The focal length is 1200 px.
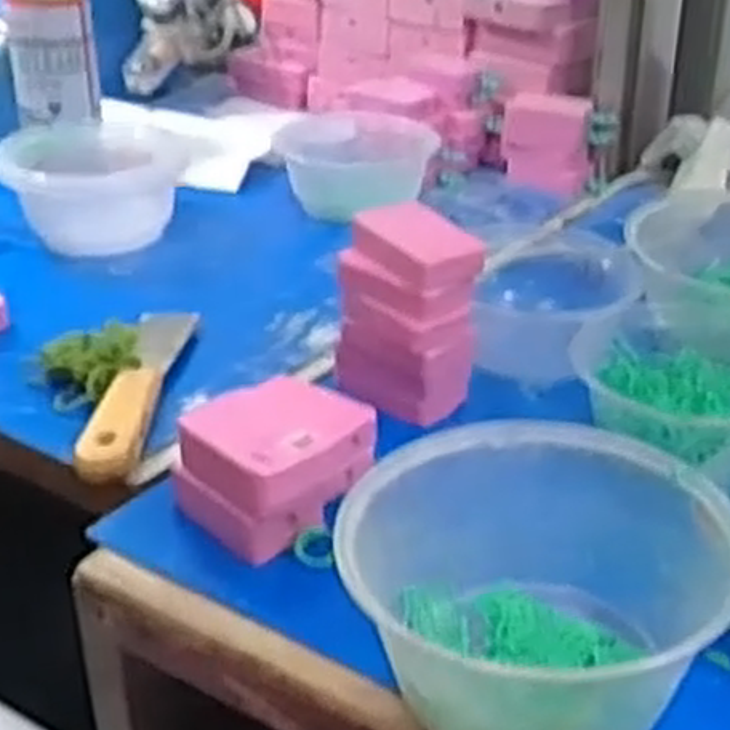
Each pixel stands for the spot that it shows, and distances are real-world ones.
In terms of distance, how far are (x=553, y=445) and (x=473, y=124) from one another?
0.588 meters

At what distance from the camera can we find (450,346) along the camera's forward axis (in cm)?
67.9

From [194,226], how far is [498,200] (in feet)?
0.826

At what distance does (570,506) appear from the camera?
557 millimetres

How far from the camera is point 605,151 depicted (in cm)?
104.6

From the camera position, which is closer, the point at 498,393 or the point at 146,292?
the point at 498,393

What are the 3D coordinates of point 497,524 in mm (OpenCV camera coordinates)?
(62, 74, 559)

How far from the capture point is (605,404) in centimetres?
64.0

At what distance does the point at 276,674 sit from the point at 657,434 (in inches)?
9.36

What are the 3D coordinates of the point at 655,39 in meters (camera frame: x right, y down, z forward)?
(0.250, -0.281, 1.012)

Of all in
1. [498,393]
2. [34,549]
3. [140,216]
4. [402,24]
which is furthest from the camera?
[402,24]

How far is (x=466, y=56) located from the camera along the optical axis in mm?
1091

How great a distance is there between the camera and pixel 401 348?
0.674m

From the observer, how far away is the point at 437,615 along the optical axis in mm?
527

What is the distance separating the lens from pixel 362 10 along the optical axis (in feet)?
3.774

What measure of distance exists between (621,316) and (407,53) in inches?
20.15

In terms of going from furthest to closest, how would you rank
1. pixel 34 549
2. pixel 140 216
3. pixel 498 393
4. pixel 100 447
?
pixel 140 216 → pixel 34 549 → pixel 498 393 → pixel 100 447

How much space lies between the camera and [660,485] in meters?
0.536

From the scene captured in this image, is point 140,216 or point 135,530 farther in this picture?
point 140,216

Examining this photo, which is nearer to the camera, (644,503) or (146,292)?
(644,503)

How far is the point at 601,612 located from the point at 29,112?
0.686 m

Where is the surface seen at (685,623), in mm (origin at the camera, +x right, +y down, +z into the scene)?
(143, 115, 524)

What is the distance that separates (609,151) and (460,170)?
13.3cm
